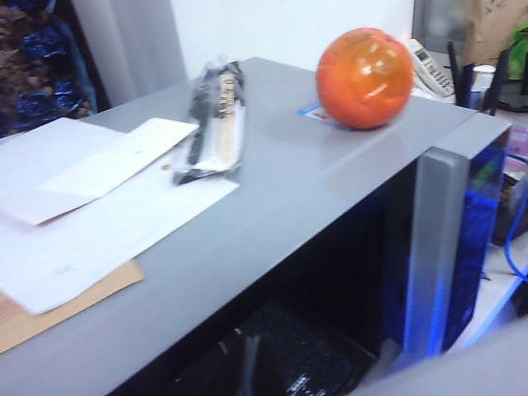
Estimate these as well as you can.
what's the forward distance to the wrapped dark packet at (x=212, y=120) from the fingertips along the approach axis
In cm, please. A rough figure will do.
28
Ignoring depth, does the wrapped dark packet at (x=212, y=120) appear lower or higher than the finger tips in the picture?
higher
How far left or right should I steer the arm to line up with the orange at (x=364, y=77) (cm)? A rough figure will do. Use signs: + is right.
+6
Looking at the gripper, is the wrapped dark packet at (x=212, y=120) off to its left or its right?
left
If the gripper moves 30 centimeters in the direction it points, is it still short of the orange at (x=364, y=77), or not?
no
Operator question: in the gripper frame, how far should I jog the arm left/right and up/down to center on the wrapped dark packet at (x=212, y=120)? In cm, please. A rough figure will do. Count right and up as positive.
-6, -6
